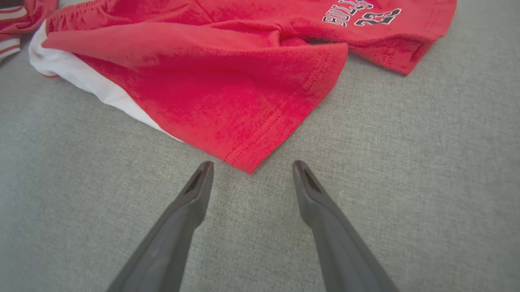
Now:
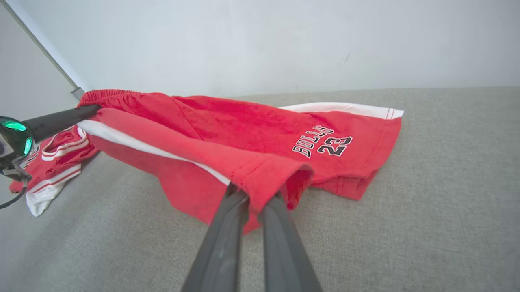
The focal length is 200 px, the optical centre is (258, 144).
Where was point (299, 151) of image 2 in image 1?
[331, 22]
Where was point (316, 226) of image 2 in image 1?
[353, 101]
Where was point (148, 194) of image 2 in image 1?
hidden
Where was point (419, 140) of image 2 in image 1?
[470, 27]
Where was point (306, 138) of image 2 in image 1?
[339, 8]
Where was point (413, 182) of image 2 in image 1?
[467, 65]
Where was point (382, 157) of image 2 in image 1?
[437, 32]
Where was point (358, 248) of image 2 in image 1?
[405, 126]
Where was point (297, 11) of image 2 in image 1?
out of view
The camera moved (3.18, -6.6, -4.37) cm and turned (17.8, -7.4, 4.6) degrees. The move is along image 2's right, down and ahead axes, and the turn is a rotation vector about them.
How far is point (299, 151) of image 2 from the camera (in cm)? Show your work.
Same point in image 1: (331, 22)
Lens distortion: small
Corrected for the turn = (331, 22) rotated by (-17.8, 7.4, -4.6) degrees = (343, 86)
Shift in y = 86 - 151 = -65 px
Pixels from centre = 86 - 144 = -58 px
Depth = (focal length * move down - pixels from centre * move ahead) / shift = (200 * (-6.6) - (-58) * (-4.37)) / (-65) = (-1320 - 253.46) / (-65) = -1573.46 / (-65) = 24.2 cm
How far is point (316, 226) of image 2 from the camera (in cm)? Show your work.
Same point in image 1: (353, 101)
Lens distortion: small
Corrected for the turn = (353, 101) rotated by (-17.8, 7.4, -4.6) degrees = (383, 154)
Shift in y = 154 - 226 = -72 px
Pixels from centre = 154 - 144 = 10 px
Depth = (focal length * move down - pixels from centre * move ahead) / shift = (200 * (-6.6) - 10 * (-4.37)) / (-72) = (-1320 - (-43.7)) / (-72) = -1276.3 / (-72) = 17.7 cm
